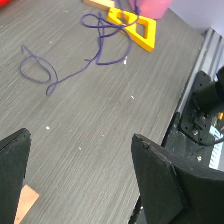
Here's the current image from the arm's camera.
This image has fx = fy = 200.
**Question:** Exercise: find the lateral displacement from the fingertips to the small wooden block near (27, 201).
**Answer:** 7.2 cm to the left

